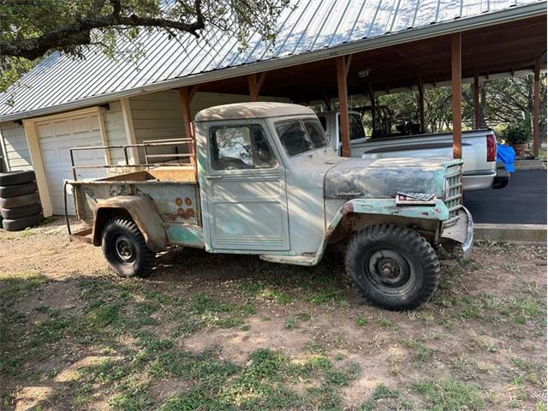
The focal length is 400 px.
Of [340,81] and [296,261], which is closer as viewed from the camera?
[296,261]

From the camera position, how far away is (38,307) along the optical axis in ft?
15.1

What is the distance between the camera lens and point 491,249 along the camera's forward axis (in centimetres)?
506

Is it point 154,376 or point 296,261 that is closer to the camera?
point 154,376

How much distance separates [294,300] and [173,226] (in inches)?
70.9

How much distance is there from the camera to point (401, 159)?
429 centimetres

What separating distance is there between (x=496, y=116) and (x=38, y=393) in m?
24.6

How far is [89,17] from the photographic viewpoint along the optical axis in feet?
15.5

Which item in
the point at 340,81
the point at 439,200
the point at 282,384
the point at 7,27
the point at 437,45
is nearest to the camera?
the point at 282,384

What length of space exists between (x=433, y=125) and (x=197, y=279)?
22356 millimetres

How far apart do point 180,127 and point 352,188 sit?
6744 millimetres

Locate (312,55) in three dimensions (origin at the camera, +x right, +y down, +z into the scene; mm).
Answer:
(553, -2134, 5613)

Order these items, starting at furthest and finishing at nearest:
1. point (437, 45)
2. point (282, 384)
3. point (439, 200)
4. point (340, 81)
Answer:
point (437, 45) → point (340, 81) → point (439, 200) → point (282, 384)

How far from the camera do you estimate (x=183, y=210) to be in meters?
4.77

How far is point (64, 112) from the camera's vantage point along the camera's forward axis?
30.8 feet

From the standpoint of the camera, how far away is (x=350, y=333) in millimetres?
3467

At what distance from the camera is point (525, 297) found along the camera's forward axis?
381cm

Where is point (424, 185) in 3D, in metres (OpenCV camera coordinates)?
(1.38, -0.18, 3.62)

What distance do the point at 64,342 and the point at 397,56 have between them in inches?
294

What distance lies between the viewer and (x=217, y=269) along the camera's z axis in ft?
17.4

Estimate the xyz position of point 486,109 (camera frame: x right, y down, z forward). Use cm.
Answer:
(1162, -526, 2158)

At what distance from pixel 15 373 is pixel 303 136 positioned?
3.54 metres

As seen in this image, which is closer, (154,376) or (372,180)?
(154,376)
